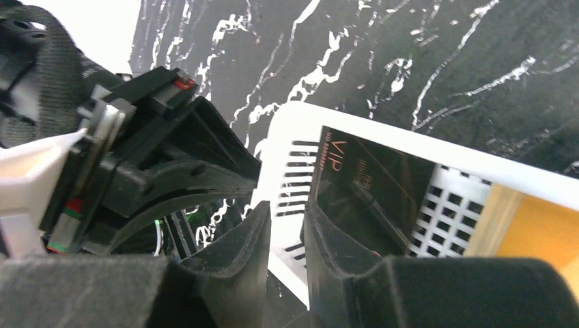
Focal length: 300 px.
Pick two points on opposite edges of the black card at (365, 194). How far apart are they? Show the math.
True span ≈ 6.8 cm
Edges: (313, 176), (417, 212)
Span in the image = sqrt((417 - 313)^2 + (212 - 176)^2) = 110 px
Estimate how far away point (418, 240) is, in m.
0.154
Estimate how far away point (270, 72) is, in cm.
24.5
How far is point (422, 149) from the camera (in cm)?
11.7
